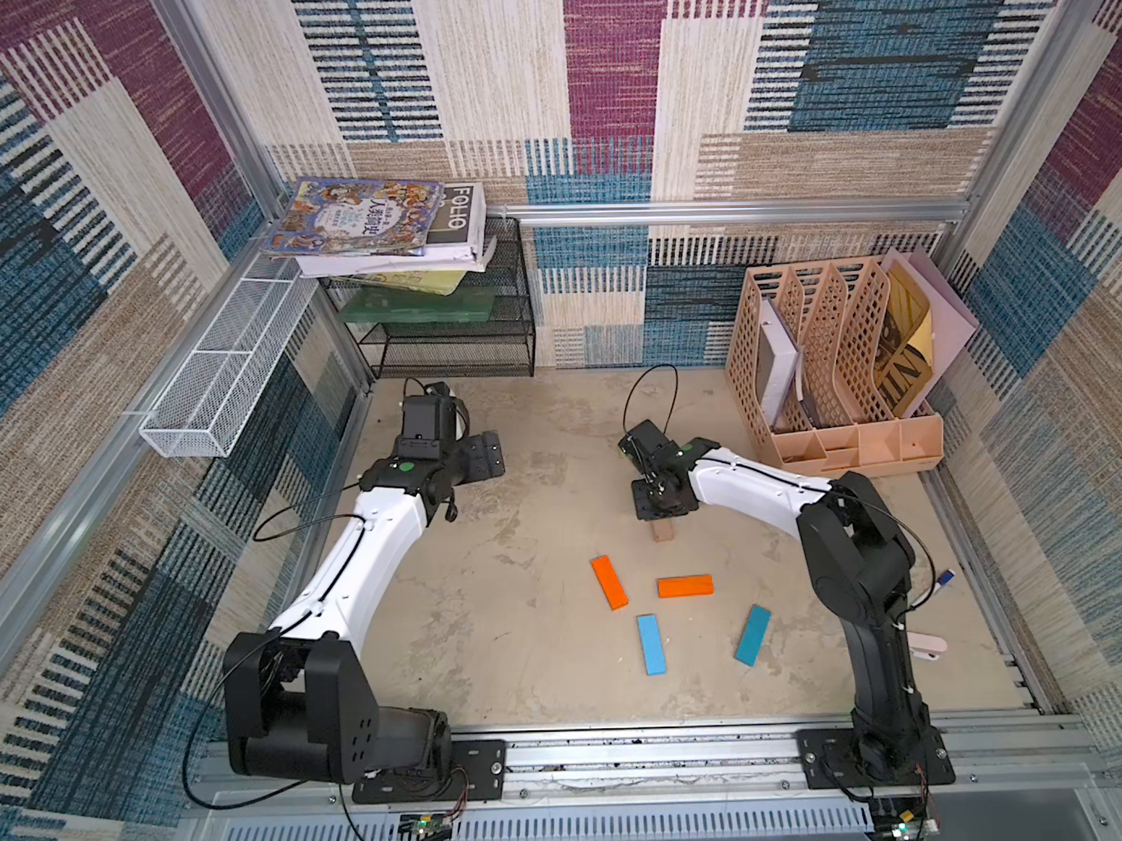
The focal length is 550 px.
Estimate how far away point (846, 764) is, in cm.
74.7
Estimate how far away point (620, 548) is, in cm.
95.7
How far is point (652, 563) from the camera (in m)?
0.948
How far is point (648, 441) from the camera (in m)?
0.795
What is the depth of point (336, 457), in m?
1.154
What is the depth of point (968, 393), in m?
1.012
